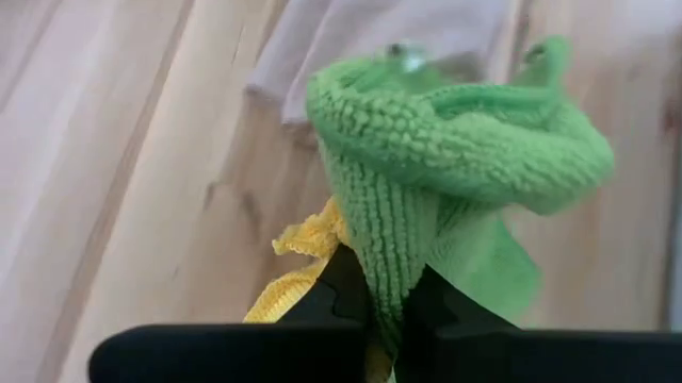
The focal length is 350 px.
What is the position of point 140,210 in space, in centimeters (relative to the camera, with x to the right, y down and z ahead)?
(-11.8, 1.0, 20.1)

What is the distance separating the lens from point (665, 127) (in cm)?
26.4

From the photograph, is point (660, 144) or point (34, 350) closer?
point (34, 350)

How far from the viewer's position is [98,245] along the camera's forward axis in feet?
0.641

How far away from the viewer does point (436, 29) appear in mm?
247

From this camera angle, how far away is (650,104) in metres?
0.265

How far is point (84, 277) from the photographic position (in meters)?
0.192

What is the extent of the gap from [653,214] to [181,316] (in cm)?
33.2

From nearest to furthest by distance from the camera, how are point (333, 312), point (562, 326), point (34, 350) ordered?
1. point (333, 312)
2. point (34, 350)
3. point (562, 326)

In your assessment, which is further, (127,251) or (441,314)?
(127,251)

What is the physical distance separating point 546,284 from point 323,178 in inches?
6.59

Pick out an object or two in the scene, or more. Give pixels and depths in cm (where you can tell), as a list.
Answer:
- green towel [386, 265]: 7.7 cm
- yellow cloth [293, 282]

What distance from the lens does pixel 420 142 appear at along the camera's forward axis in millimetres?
71

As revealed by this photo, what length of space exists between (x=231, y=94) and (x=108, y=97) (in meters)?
0.073

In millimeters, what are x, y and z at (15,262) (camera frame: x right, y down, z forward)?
(-180, 38, 188)

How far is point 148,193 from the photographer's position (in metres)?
0.203

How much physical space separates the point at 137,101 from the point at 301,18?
117mm

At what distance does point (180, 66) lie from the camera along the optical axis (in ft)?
0.707
